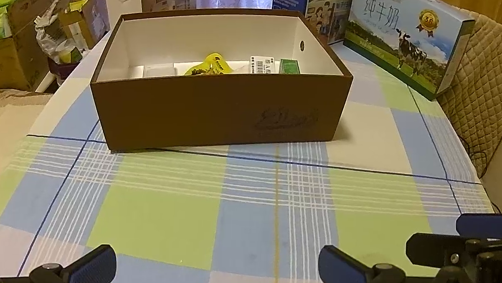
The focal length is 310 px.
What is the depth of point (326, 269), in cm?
12.0
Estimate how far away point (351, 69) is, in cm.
61.7
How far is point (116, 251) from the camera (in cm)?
33.0
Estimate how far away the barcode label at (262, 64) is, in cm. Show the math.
Physical size ≈ 4.0 cm
Endpoints: (249, 64), (275, 64)
Apparent size = 275 − 249 = 26 px
Distance from the camera = focal length × physical size / apparent size = 310 × 4.0 / 26 = 47.7 cm
